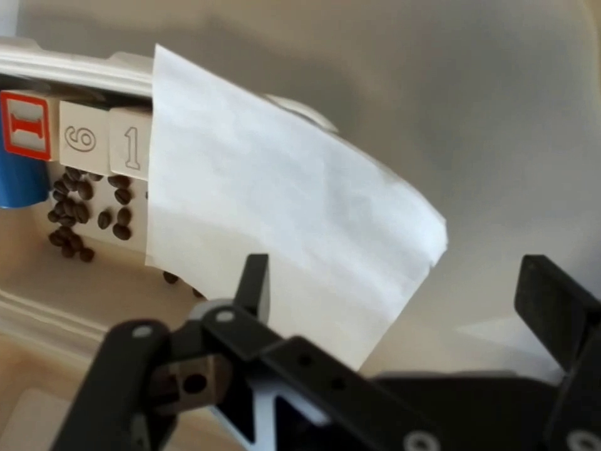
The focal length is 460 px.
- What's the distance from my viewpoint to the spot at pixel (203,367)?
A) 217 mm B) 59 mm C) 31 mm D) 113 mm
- D
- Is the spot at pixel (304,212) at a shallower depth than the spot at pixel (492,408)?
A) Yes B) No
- B
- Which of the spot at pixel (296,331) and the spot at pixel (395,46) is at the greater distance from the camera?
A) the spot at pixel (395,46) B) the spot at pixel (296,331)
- B
